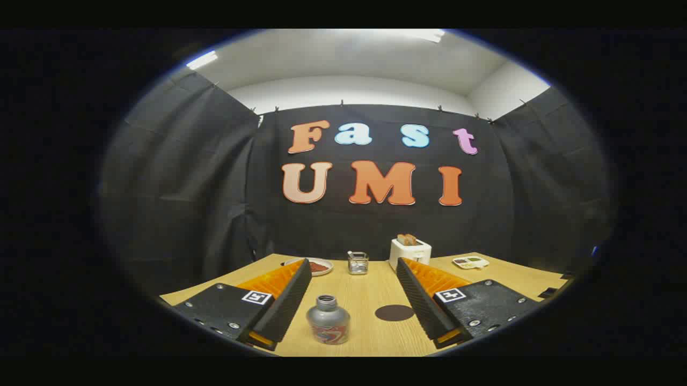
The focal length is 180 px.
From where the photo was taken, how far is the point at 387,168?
0.894 metres

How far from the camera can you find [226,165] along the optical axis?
0.816 meters

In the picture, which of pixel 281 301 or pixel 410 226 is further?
pixel 410 226

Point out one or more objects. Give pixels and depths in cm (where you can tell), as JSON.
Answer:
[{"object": "plate", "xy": [316, 266], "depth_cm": 71.3}, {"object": "wooden table", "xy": [365, 301], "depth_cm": 44.3}, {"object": "small clear glass cup", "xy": [358, 263]}, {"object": "small white dish", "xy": [471, 261]}, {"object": "white toaster", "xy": [411, 251], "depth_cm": 57.9}, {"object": "dark round coaster", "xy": [394, 312], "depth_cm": 35.9}]

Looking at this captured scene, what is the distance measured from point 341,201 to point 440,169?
0.584 metres

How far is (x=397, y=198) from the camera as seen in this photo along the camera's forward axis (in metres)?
0.878

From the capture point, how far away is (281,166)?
0.967m

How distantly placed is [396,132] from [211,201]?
1109 millimetres

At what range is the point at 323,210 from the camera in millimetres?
920

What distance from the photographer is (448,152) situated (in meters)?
0.865

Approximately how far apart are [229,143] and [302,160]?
477 millimetres

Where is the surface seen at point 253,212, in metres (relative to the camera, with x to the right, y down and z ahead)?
(-0.566, 0.082, 0.949)

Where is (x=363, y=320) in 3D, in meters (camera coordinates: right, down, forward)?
(0.040, 0.342, 0.333)

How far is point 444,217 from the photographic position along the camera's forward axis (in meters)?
0.845

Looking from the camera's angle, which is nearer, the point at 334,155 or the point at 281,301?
the point at 281,301

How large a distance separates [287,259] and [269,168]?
60.9cm

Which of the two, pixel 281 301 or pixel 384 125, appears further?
pixel 384 125

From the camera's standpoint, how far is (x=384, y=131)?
0.912 meters
